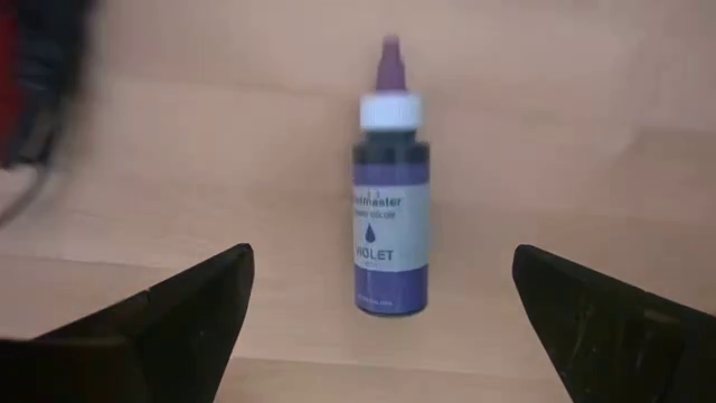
- Along the viewing direction, how far away is the spot at (694,198), in cm? Tell me briefly.
- 17.2 cm from the camera.
- depth from camera for the spot at (431,151)
Use cm. Tell me briefly.
- Roughly 17.0 cm.
- Give me the depth of the spot at (596,231). Use cm. Tell me briefly.
- About 17.5 cm.
- the depth at the spot at (642,174), in cm? Tell me briefly.
- 17.1 cm or so.
- What distance is the spot at (451,96) from the camera at, in cm? Tell me briefly.
- Estimated at 16.6 cm.
- Where along the depth axis is the spot at (612,69), counting from the camera, in cm? Tell me briefly.
- 16.4 cm, roughly.
- Could you work out the distance between the spot at (406,321) and the spot at (612,69), in cm? Tell me briefly.
- Straight line: 15.3 cm.
